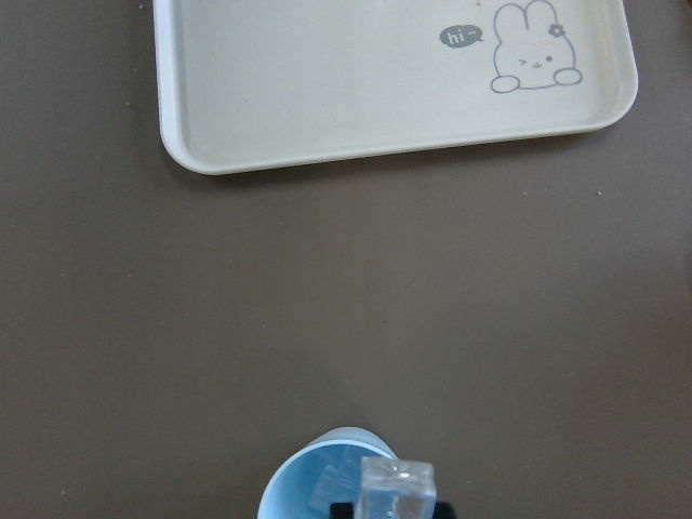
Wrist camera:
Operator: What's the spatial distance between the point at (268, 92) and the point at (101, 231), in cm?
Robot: 14.4 cm
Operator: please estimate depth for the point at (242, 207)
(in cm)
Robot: 32.8 cm
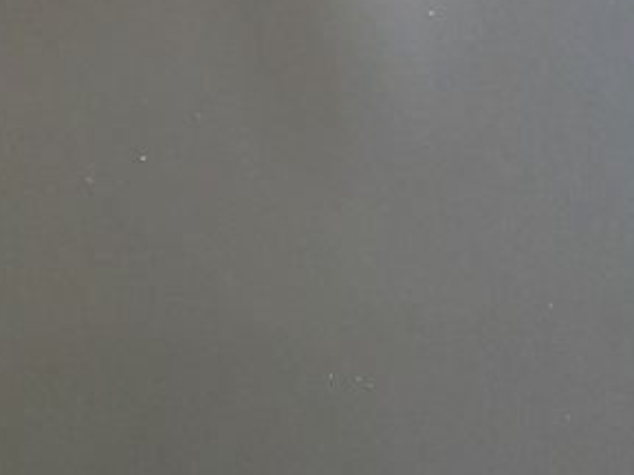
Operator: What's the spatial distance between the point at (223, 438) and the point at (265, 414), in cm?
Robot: 1.5 cm
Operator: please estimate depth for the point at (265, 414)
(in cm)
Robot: 32.9 cm
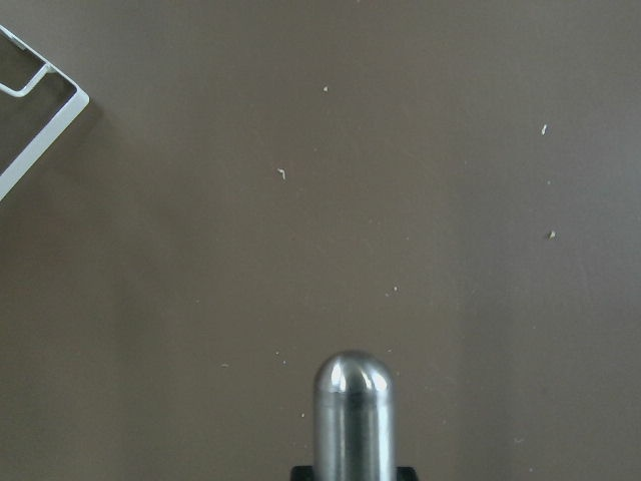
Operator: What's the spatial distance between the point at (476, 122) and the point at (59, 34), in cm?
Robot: 27.4 cm
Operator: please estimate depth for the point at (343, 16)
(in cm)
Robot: 30.9 cm
